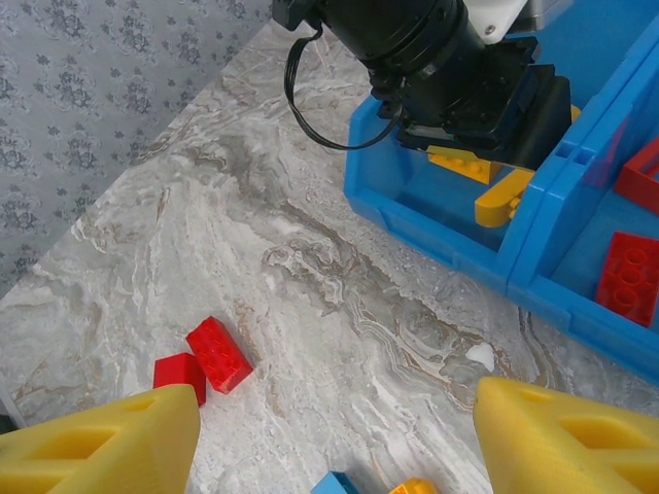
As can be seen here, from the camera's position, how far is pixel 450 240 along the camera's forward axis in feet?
0.96

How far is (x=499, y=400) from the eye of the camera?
81 mm

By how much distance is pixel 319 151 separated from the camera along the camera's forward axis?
46.1 centimetres

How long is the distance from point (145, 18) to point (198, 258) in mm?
375

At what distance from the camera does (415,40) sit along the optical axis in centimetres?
19.6

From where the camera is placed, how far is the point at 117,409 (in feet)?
0.25

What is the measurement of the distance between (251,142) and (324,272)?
22.4cm

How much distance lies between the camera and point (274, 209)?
0.44m

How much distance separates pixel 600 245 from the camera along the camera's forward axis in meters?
0.31

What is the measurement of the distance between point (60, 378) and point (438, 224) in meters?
0.41

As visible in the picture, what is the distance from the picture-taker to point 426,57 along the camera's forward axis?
20.2cm

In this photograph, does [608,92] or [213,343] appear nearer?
[608,92]

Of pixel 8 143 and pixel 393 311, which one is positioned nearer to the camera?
pixel 393 311

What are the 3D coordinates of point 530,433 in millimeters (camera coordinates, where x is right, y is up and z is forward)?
(34, -32, 69)

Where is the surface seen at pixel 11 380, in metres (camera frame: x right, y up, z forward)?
(-0.349, -0.146, 0.436)

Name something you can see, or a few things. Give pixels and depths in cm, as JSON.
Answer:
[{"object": "red bricks", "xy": [218, 355], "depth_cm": 34.8}, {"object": "table", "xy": [340, 258], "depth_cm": 38.0}]

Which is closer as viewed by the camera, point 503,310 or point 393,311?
point 503,310

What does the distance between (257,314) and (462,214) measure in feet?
0.69
